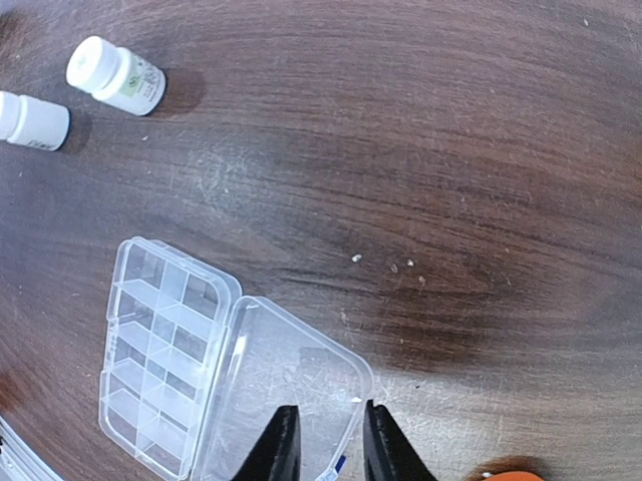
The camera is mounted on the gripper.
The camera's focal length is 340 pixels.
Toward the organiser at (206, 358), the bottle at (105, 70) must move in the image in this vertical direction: down.
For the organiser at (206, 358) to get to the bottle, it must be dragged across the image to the left.
